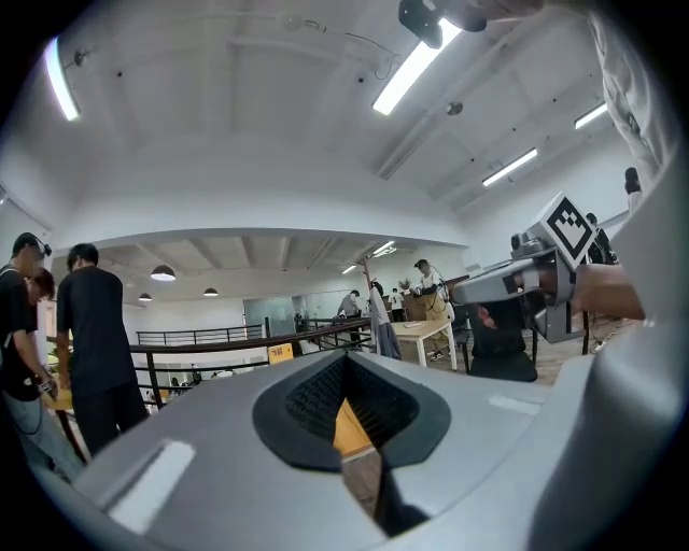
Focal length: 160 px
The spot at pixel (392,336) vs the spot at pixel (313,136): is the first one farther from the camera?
No
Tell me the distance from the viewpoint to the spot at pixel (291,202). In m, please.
Depth: 1.92 m.
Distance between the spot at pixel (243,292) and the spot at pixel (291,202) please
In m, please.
Close to 5.32 m.
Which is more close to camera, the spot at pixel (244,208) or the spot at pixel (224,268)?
The spot at pixel (244,208) is closer to the camera.
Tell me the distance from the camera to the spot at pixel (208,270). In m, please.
The spot at pixel (208,270) sits about 5.27 m away.
